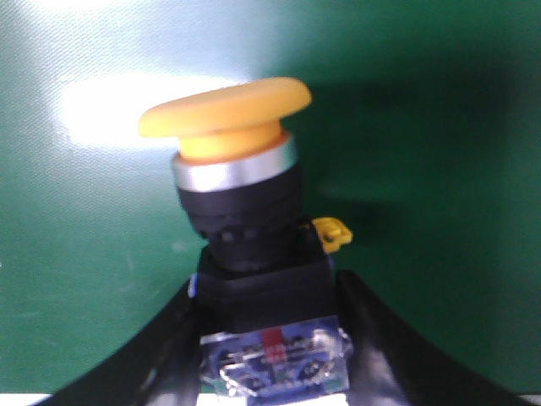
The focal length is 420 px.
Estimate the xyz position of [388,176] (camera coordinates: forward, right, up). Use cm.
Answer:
(13.7, 4.0, 0.6)

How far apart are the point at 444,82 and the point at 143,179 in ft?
0.337

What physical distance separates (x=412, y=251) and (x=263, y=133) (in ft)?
0.267

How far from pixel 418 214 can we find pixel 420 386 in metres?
0.082

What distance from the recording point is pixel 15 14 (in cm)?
13.2

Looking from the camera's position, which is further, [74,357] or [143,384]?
[74,357]

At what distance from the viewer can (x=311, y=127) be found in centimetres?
13.5

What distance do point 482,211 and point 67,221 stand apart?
0.142m

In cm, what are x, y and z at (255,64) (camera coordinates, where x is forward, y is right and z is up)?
(13.2, -0.4, 4.1)

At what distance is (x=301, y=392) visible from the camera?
0.099 meters

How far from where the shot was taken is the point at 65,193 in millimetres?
147

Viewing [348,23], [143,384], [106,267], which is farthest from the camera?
[106,267]

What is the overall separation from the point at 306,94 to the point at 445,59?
0.213ft

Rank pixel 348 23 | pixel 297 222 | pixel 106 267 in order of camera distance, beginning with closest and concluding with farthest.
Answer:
pixel 297 222, pixel 348 23, pixel 106 267

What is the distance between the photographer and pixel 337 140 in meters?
0.135

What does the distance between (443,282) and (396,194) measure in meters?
0.035

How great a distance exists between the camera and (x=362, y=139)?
0.135 metres

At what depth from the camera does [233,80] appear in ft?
0.436

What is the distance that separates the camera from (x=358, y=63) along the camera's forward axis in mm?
131

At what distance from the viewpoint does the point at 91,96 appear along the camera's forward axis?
0.452 feet

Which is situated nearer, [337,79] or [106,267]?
[337,79]

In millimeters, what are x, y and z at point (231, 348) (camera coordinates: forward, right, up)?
(95, -8, -35)

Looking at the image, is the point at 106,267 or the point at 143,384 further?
the point at 106,267
